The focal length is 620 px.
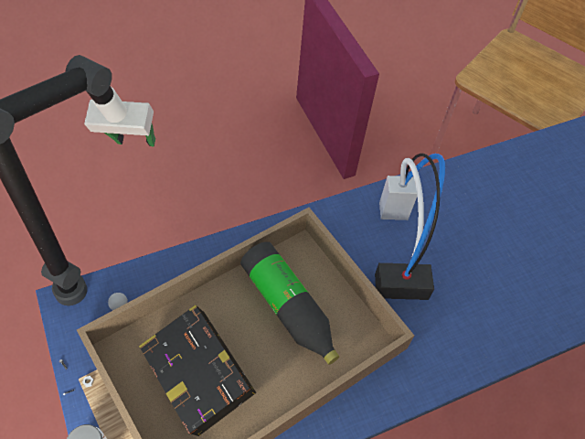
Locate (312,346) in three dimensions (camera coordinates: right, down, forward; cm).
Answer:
(4.2, 27.2, 132.9)

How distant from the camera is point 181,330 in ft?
4.270

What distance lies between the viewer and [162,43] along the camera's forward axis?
2.955 m

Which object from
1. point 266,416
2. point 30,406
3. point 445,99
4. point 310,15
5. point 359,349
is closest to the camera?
point 266,416

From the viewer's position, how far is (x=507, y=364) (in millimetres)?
1396

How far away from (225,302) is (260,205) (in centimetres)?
105.8

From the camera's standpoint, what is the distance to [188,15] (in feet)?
10.113

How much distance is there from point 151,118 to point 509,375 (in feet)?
3.171

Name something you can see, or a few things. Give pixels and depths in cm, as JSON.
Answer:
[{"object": "ball", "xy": [117, 301], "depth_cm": 138.0}, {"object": "box", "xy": [196, 370], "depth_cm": 126.0}]

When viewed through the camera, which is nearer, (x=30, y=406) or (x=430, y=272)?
(x=430, y=272)

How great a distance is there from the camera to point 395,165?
2.620m

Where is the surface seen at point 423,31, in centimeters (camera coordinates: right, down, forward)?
(66.3, -94.9, 312.1)

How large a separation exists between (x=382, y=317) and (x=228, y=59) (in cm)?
187.1

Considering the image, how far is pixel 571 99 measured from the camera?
7.376ft

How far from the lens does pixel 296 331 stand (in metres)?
1.334

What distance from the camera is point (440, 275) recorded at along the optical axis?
151.5 cm

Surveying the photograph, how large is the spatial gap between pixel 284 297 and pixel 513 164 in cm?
80.5

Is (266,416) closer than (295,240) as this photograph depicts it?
Yes
